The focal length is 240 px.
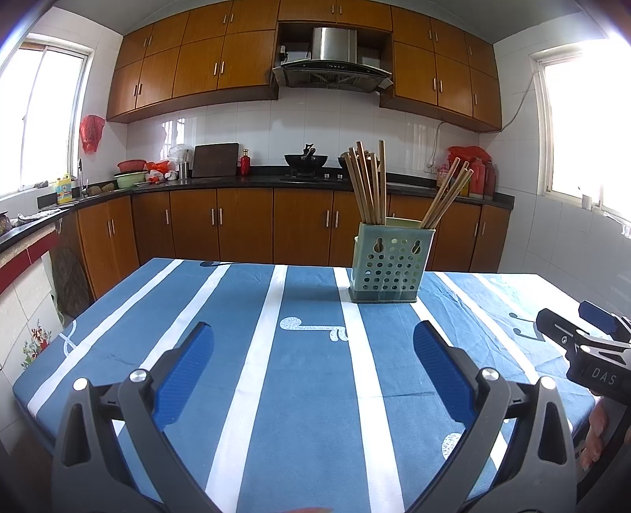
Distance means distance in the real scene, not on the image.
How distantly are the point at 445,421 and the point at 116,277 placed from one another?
192.4 cm

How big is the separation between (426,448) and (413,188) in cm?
179.4

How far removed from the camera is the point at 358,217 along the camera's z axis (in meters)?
1.552

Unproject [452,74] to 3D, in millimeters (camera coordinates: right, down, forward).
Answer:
(1141, -1518, 1332)

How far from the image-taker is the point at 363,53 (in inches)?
62.58

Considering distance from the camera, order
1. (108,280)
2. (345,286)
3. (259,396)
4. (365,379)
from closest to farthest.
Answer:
(259,396) < (365,379) < (345,286) < (108,280)

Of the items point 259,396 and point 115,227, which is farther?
point 115,227

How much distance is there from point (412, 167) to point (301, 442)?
7.350ft

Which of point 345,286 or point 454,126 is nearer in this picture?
point 345,286

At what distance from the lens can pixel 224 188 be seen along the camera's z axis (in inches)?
57.04

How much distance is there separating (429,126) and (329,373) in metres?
2.331

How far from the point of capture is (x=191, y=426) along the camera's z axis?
16.8 centimetres

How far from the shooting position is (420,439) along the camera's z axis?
169mm

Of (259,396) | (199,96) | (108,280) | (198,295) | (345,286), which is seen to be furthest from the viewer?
(199,96)

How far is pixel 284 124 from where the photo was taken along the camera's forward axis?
6.003 feet

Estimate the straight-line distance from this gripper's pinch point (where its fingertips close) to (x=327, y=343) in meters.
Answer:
0.202

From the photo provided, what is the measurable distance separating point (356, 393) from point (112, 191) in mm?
2017

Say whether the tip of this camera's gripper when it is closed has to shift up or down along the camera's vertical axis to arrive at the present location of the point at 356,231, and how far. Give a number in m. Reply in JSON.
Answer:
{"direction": "up", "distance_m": 0.210}

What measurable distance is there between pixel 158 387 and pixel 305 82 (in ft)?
7.011

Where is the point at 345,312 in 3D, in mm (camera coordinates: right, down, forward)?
(51, 91, 391)

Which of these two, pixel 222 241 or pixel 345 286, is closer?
pixel 345 286

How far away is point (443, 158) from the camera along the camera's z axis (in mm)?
1939

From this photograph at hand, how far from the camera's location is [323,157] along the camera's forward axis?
1.611 m

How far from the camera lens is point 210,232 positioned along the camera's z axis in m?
1.546

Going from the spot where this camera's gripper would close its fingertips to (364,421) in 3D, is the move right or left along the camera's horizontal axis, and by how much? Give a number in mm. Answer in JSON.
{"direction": "right", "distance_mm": 50}

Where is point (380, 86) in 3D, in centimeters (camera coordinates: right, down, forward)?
(53.6, -138.8, 155.9)

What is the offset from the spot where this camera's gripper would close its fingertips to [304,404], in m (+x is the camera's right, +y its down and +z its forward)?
(-0.011, 0.117, 0.086)
